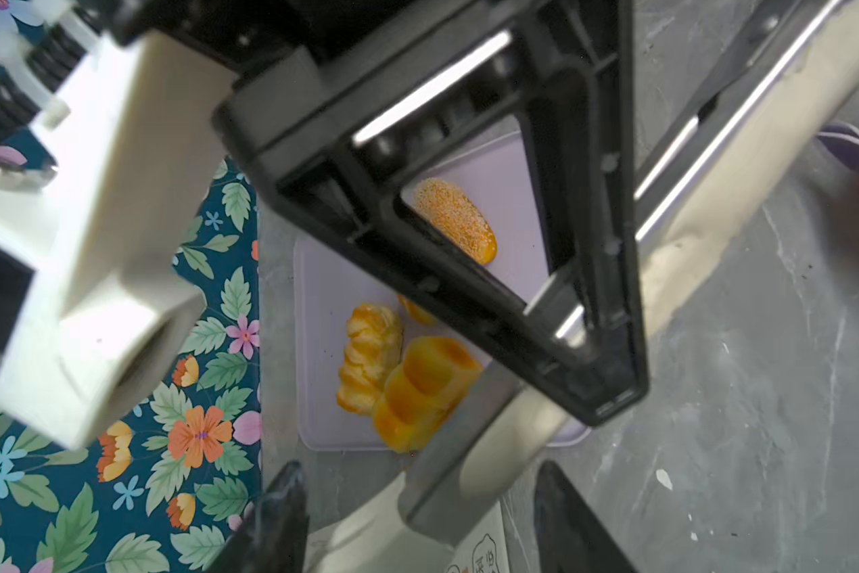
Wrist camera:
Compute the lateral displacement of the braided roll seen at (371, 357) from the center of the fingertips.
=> 2in to the left
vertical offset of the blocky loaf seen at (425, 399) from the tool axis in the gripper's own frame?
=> 8in down
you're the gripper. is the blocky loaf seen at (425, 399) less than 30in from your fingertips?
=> yes
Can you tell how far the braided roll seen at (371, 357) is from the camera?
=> 19in
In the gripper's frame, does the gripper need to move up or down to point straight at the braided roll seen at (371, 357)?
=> down
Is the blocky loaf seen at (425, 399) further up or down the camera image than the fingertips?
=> up
